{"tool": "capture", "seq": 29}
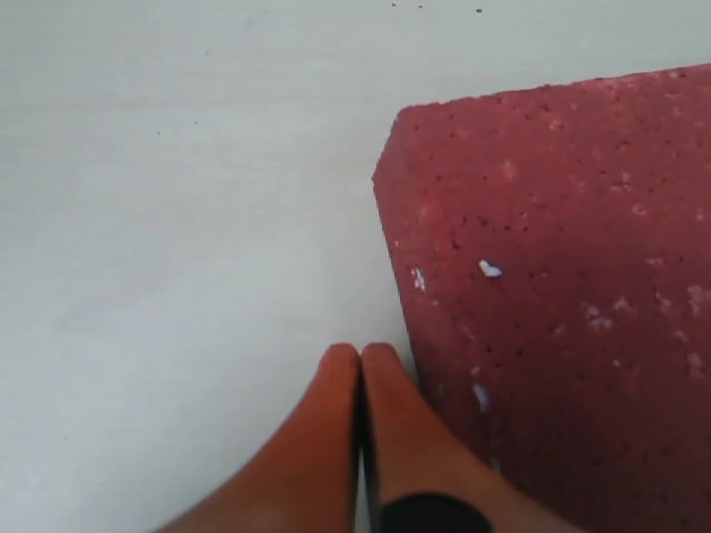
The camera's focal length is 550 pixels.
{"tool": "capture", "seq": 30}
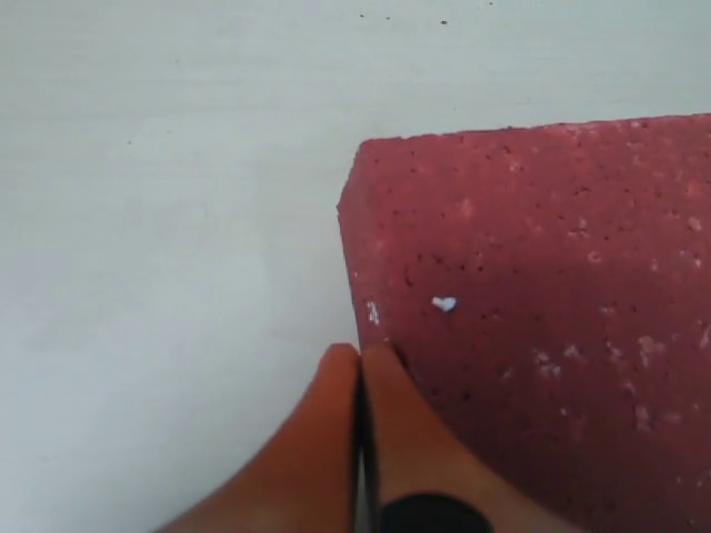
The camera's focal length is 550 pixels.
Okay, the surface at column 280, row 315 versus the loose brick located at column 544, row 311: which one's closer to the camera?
The loose brick located at column 544, row 311.
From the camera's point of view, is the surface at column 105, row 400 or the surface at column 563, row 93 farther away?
The surface at column 563, row 93.
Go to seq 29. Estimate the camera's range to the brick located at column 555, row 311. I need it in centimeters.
11.0 cm.
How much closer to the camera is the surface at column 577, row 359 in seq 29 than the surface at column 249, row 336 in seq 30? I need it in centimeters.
4.3 cm.
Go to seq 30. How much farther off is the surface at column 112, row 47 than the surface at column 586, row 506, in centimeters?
6.3 cm.
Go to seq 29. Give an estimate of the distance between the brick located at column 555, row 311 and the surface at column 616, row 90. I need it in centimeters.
5.7 cm.
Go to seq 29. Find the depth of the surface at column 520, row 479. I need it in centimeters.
10.0 cm.
